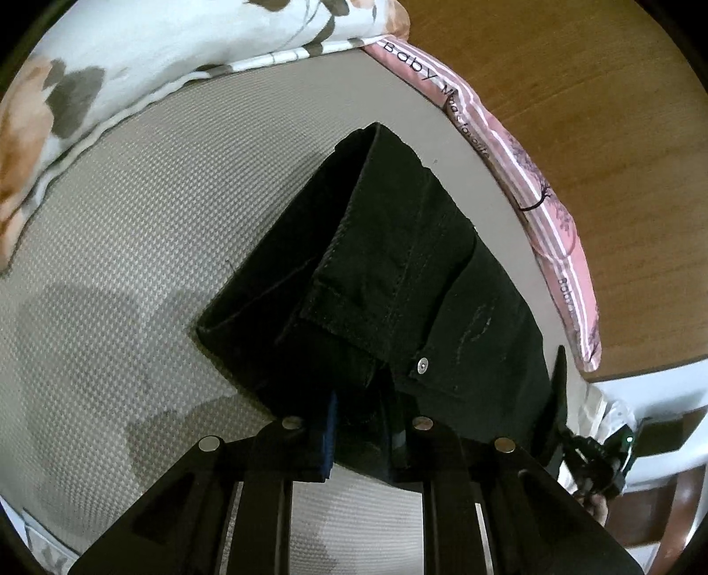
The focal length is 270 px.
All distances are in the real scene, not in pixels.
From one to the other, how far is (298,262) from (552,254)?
0.536m

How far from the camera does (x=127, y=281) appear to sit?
8.4cm

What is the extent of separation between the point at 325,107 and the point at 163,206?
157 mm

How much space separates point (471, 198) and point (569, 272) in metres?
0.347

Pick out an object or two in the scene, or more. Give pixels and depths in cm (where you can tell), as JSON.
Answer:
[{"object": "floral pillow", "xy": [132, 57]}, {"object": "beige woven mat", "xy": [146, 247], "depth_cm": 9.2}, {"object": "wooden headboard", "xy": [597, 88]}, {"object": "pink striped pillow", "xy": [522, 177], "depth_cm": 37.2}]

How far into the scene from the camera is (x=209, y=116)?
11.9 centimetres

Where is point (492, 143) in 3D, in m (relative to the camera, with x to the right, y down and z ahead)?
(0.225, -0.255, 0.353)

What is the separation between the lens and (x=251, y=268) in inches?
4.80

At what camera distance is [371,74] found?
25.2cm

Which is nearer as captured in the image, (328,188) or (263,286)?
(263,286)

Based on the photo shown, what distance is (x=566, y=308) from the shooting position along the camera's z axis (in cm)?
51.5

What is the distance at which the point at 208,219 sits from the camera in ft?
0.370

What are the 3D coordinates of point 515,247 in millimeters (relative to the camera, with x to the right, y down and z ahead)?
(259, -85, 384)

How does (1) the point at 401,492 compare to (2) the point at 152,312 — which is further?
(1) the point at 401,492

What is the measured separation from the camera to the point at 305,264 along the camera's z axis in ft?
0.448

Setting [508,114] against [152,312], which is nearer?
[152,312]

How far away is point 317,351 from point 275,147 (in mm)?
128

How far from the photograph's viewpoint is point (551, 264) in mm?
461
